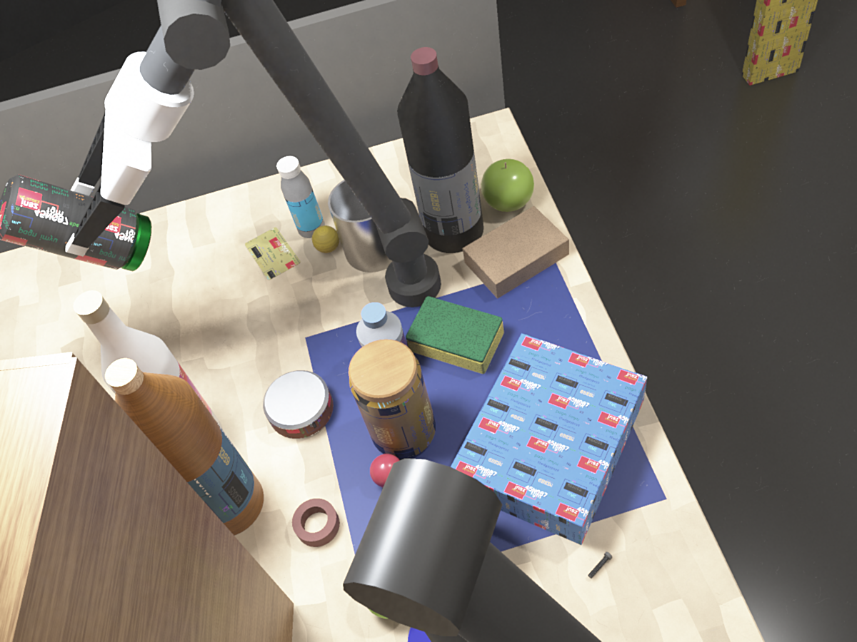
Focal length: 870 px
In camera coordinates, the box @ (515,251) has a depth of 46.4 inches.
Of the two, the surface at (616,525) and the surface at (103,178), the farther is the surface at (616,525).
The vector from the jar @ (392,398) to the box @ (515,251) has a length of 13.1 inches.
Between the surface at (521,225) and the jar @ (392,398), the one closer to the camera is the jar @ (392,398).
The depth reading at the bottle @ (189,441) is 34.1 inches.
